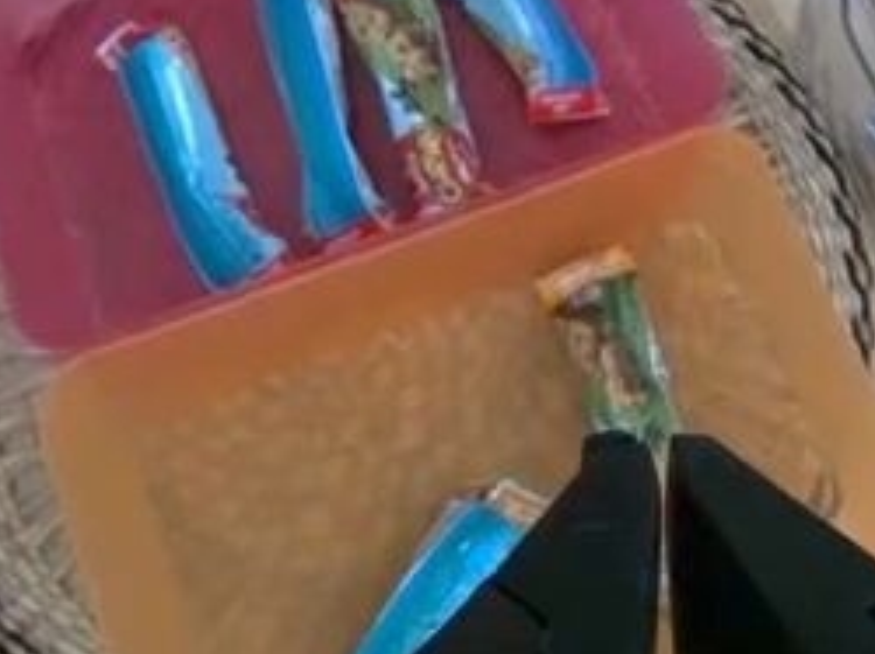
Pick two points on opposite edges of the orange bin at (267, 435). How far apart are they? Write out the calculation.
Physical size: about 25.2 cm
Edges: (97, 604), (856, 358)
Size in the image = sqrt((856 - 97)^2 + (604 - 358)^2) = 798 px
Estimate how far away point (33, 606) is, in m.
0.41
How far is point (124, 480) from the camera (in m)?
0.40
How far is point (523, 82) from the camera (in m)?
0.45
